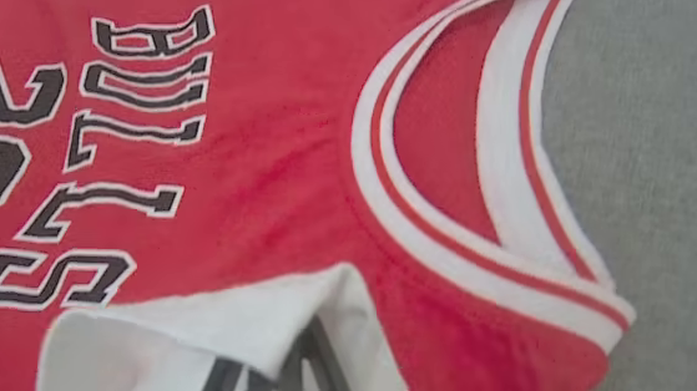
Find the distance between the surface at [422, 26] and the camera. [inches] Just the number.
9.8

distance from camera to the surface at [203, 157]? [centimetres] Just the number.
22.4

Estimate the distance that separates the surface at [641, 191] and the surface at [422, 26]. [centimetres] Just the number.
10.4

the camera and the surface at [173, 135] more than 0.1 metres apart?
Yes

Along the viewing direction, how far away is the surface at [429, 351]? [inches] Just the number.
6.7

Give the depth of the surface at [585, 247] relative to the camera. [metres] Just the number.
0.185

